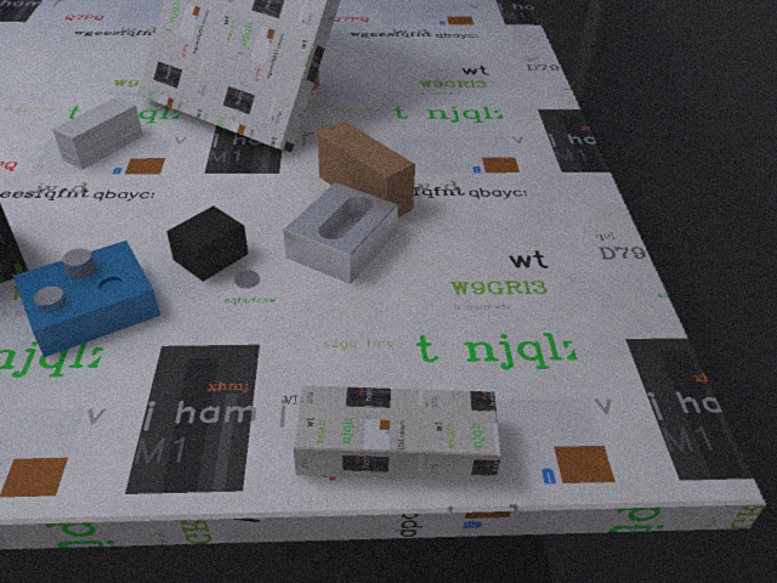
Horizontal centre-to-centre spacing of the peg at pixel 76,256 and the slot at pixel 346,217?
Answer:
0.187m
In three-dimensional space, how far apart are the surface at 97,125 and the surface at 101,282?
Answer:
0.196m
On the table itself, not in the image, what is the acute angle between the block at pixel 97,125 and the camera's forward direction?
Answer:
32 degrees
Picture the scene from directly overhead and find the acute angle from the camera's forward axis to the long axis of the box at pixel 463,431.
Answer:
90 degrees
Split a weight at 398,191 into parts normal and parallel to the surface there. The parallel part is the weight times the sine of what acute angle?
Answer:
90 degrees
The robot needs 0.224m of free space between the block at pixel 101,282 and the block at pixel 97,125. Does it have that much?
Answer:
No
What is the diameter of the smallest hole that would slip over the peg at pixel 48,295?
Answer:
0.017m
